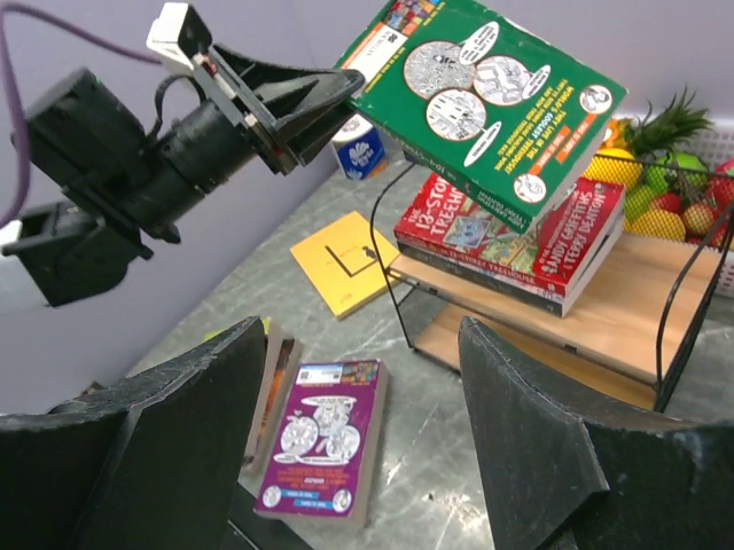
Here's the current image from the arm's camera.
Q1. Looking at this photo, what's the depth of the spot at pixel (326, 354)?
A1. 673 mm.

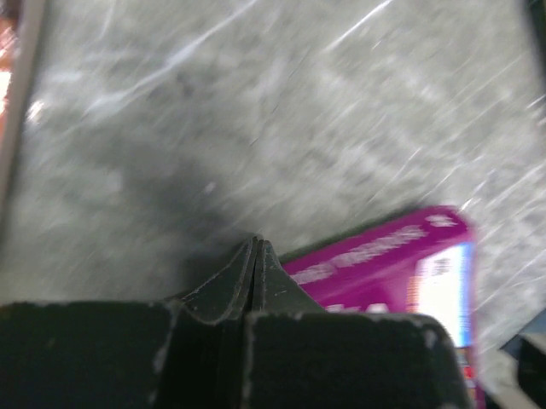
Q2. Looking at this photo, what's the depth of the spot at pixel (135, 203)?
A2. 122 mm.

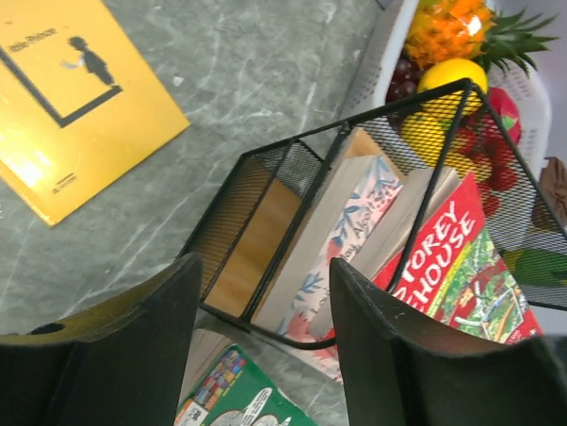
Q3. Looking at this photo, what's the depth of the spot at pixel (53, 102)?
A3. 286 mm.

